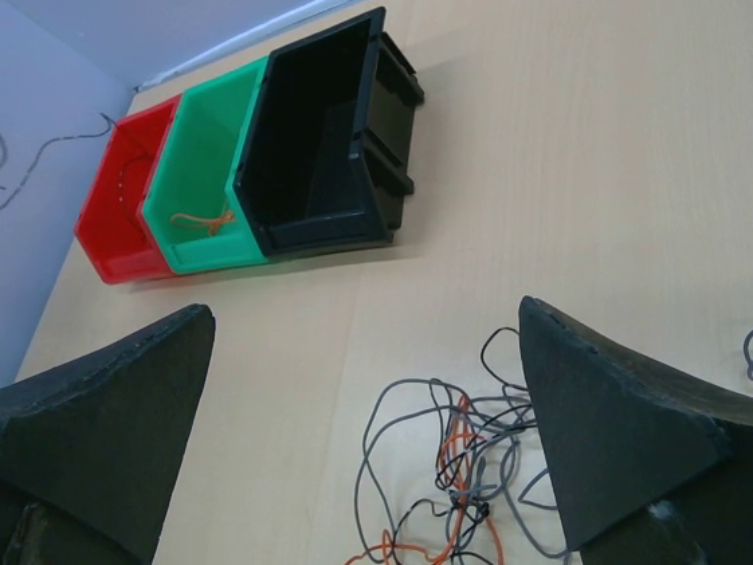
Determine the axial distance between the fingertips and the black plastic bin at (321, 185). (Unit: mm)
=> 264
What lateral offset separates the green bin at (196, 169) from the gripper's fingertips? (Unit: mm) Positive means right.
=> -177
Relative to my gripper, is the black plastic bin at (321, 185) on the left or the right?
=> left
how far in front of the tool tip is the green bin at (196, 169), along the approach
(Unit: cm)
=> 31.4
